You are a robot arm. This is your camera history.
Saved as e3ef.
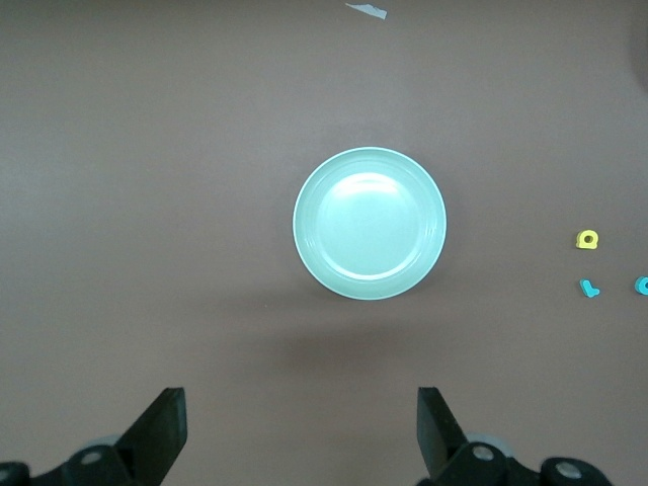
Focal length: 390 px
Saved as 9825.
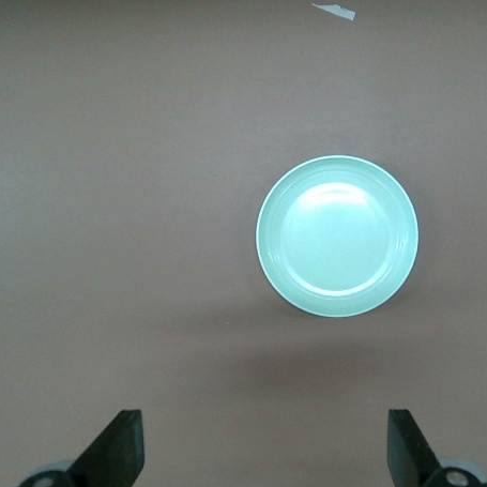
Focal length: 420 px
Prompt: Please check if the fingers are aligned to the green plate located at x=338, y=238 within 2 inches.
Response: no

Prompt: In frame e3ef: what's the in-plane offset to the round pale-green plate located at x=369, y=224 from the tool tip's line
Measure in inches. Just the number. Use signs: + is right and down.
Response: 2.6, -2.4

